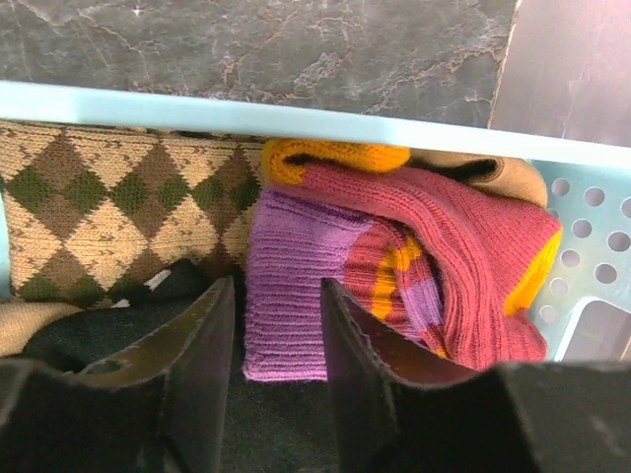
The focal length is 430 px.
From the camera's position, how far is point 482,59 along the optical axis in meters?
0.19

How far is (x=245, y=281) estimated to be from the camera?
15.5 centimetres

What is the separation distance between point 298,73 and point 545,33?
0.14m

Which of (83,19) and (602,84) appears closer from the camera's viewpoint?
(83,19)

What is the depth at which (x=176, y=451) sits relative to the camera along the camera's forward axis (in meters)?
0.07

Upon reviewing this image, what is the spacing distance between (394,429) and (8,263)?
0.14 metres

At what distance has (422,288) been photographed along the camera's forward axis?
16.5cm

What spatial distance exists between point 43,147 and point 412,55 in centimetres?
14.1

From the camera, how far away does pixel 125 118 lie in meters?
0.07

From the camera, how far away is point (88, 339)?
0.446 ft

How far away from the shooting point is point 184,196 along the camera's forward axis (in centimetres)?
14.7

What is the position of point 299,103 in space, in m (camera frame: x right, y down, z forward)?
(-0.007, -0.052, 0.166)

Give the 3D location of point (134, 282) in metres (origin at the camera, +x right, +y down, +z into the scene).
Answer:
(-0.065, 0.017, 0.149)

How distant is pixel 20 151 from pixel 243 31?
0.08m

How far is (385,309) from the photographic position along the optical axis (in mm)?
176

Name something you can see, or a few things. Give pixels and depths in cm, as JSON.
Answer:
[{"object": "light blue plastic basket", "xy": [162, 103], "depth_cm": 7.2}]

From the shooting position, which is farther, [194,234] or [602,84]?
[602,84]

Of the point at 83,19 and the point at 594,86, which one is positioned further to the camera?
the point at 594,86
